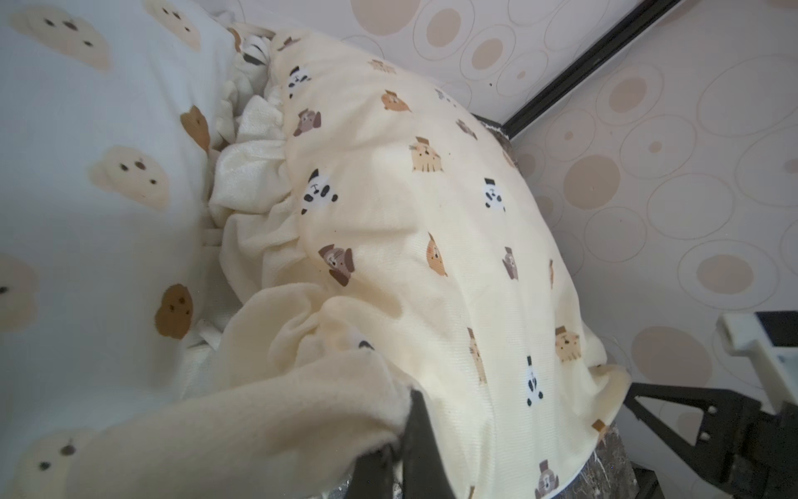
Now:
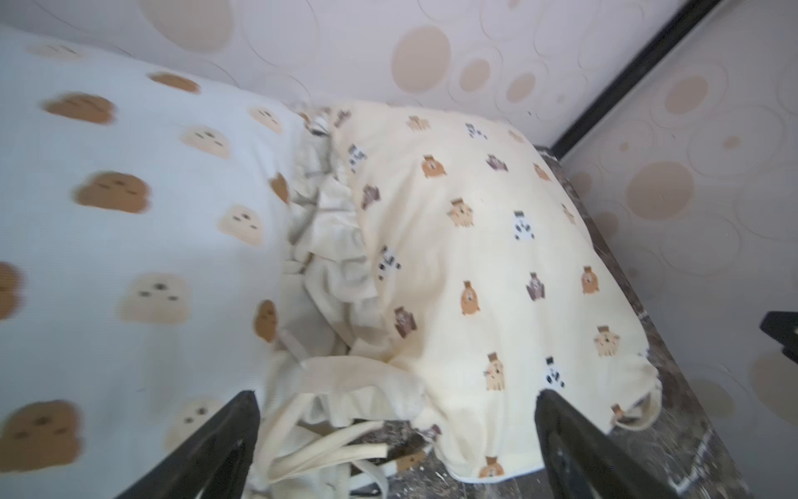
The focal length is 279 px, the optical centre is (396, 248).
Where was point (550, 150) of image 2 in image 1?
[503, 127]
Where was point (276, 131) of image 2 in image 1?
[190, 45]
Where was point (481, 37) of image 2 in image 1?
out of view
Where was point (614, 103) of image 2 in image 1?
[567, 90]
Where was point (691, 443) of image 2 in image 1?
hidden
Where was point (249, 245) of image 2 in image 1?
[147, 207]
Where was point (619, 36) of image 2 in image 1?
[585, 20]
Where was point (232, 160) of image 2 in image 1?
[115, 75]
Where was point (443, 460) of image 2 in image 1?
hidden
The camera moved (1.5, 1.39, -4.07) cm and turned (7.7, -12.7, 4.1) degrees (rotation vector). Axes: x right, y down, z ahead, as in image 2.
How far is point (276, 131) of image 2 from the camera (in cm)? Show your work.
Match in image 1: (190, 45)
Lens distortion: small, but non-square pixels can throw off triangulation
Depth by eye ≈ 32.2 cm
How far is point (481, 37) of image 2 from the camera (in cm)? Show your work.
Match in image 1: out of view, so can't triangulate
Depth by eye ≈ 46.6 cm
